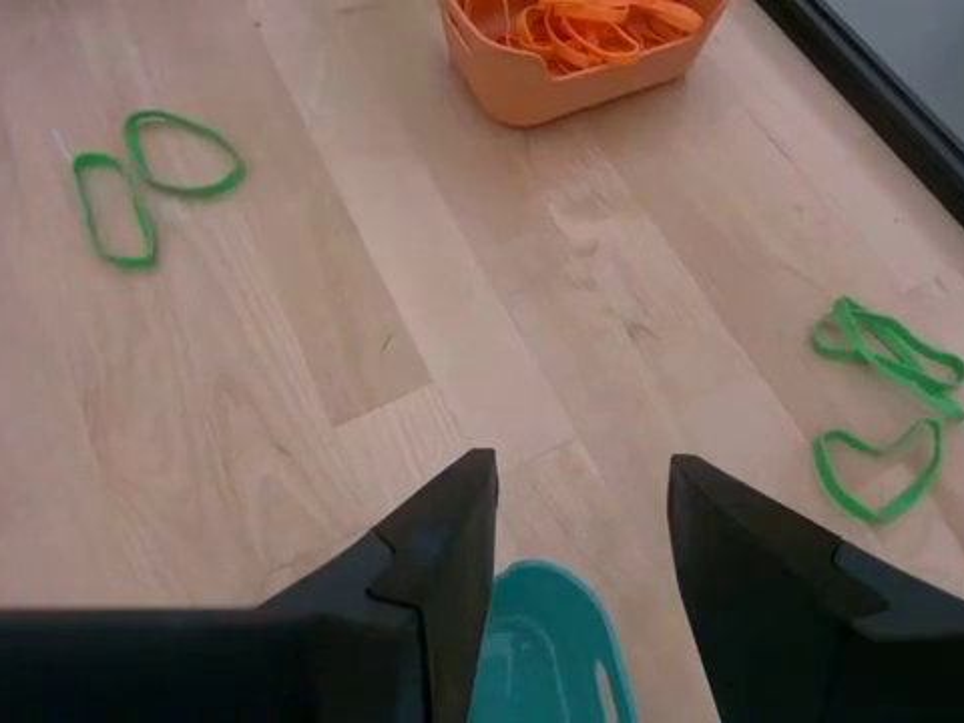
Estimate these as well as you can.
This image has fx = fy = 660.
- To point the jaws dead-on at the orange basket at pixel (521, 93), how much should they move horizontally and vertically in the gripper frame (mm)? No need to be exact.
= left 15, then up 69
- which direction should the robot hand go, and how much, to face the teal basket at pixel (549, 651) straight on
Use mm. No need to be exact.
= left 3, then down 124
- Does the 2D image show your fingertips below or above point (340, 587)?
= above
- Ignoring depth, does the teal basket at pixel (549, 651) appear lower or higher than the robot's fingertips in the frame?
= lower
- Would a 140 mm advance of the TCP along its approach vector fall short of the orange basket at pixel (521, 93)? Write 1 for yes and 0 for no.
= 1
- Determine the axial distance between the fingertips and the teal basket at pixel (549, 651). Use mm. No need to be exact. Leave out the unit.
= 88
